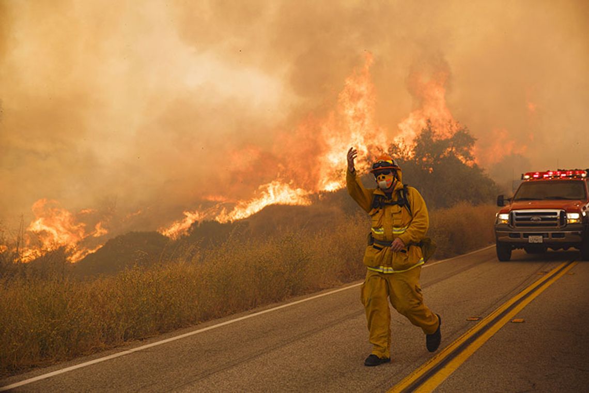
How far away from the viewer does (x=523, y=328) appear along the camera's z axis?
7.36 metres

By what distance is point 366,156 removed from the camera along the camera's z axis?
39969mm

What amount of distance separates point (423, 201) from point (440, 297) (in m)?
4.48

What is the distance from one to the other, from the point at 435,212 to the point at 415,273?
17764 mm

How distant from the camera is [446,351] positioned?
20.5 ft

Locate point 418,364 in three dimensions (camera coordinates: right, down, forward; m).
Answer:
(1.26, 1.71, 5.75)

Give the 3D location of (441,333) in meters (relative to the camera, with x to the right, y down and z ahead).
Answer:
(1.88, 1.75, 7.23)

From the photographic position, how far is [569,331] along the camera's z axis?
23.4ft

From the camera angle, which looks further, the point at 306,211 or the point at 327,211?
the point at 306,211

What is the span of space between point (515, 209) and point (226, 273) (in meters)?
8.86

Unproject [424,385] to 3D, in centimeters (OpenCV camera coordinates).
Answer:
(116, 168, 505)

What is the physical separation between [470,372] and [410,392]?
89 centimetres

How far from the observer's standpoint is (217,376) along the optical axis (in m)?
5.64

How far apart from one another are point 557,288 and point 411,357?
584 centimetres

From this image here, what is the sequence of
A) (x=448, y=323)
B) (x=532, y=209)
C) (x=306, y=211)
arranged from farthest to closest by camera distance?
(x=306, y=211) → (x=532, y=209) → (x=448, y=323)

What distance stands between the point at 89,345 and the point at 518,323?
5699 mm

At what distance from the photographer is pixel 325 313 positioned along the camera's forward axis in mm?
8977

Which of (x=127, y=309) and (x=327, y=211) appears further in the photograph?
(x=327, y=211)

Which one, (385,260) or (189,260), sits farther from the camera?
(189,260)

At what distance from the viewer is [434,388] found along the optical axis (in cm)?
496

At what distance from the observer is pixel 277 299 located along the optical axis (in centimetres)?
1091

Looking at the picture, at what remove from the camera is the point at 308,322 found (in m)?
8.27

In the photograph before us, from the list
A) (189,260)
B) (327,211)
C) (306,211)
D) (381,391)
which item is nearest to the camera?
(381,391)
